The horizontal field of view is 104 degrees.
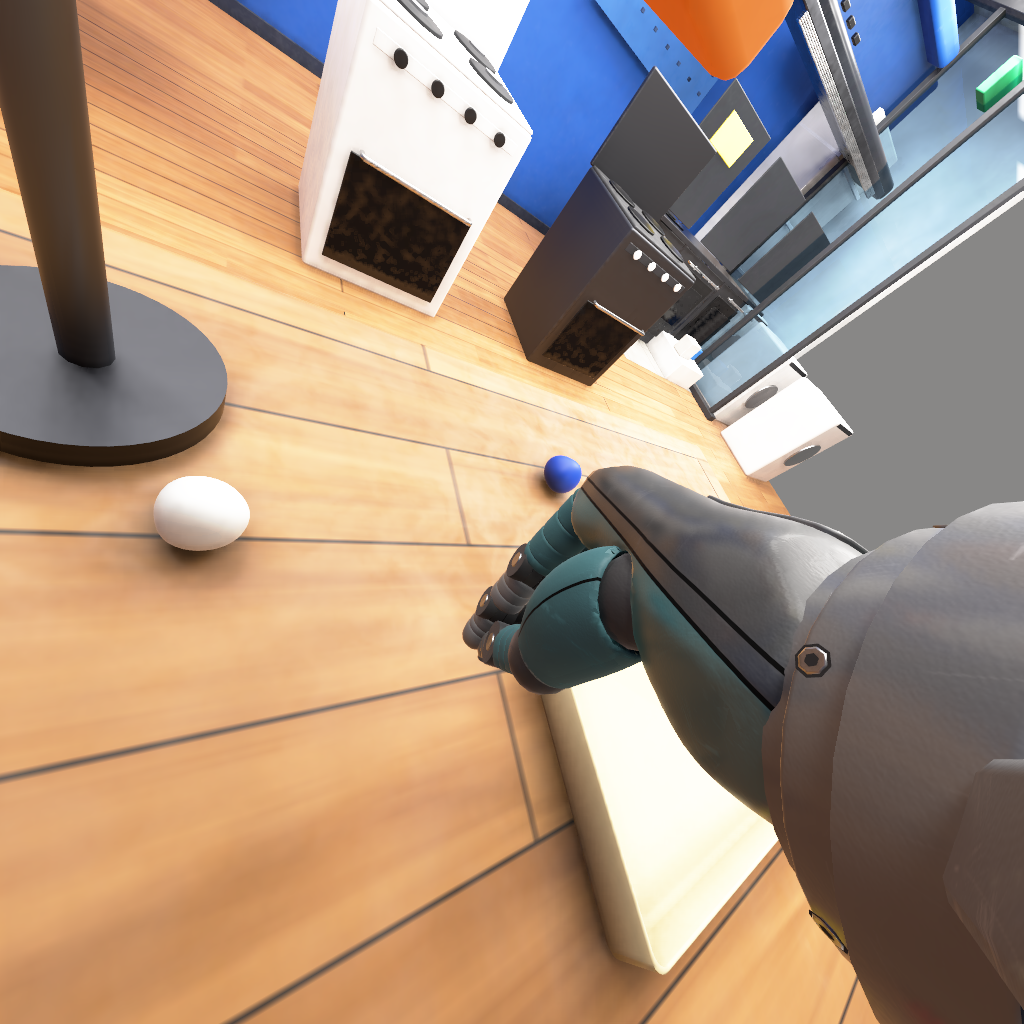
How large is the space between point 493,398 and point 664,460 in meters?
0.35

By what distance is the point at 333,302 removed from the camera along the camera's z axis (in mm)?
1672

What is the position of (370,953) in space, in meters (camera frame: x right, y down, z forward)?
(-0.063, 0.197, 0.177)

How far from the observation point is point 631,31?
289.8cm

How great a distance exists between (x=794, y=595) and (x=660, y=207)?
3111 millimetres

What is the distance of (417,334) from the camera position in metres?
1.91

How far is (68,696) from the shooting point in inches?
6.43

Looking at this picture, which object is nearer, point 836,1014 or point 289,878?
point 289,878

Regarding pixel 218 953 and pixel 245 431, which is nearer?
pixel 218 953

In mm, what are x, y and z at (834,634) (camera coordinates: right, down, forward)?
(37, 14, 46)

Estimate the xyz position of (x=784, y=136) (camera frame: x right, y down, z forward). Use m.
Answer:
(2.635, -3.631, 3.846)

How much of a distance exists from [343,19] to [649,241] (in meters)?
1.44

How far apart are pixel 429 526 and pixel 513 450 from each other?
155 millimetres

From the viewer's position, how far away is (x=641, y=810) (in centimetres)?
29.2

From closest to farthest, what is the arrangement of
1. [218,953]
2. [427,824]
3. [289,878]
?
[218,953] → [289,878] → [427,824]

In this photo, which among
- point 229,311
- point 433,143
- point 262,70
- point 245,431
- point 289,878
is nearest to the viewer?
point 289,878

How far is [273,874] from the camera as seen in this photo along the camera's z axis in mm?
172

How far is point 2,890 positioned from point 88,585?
10.8 centimetres

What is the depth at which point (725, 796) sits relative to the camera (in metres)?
0.35

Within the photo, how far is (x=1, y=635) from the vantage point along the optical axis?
0.529 feet

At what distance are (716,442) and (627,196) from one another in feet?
8.27

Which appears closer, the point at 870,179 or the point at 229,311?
the point at 229,311

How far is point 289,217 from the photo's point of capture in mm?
1784
